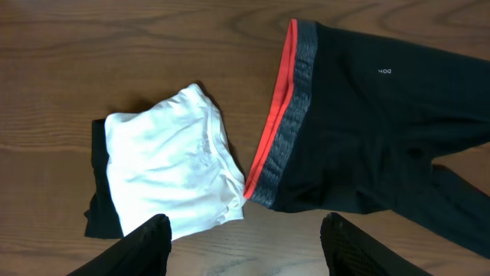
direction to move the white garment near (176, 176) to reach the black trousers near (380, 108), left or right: right
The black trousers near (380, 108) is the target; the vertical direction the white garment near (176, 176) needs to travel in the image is up.
